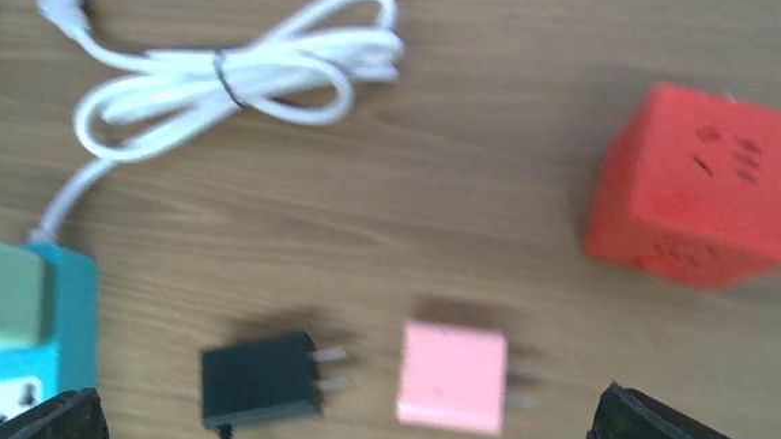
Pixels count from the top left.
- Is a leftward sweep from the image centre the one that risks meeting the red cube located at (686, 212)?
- no
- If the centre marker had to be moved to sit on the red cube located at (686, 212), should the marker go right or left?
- right
